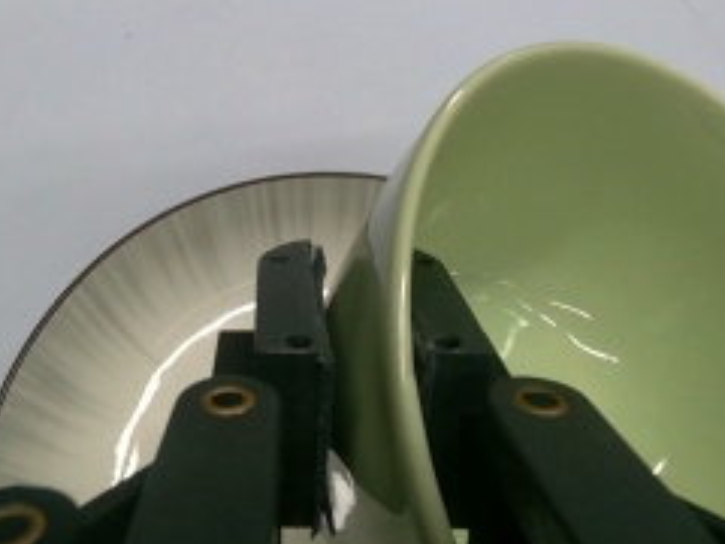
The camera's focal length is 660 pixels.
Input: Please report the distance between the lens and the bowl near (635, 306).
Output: 151 millimeters.
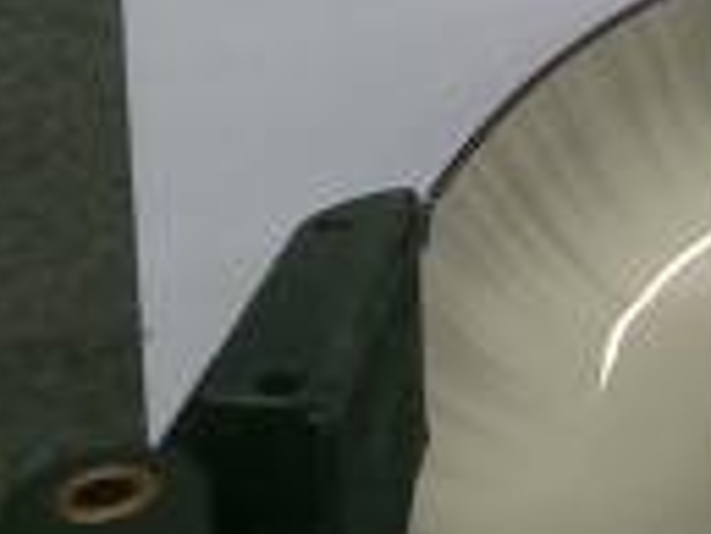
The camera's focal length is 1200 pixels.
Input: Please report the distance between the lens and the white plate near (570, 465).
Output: 157 millimeters.
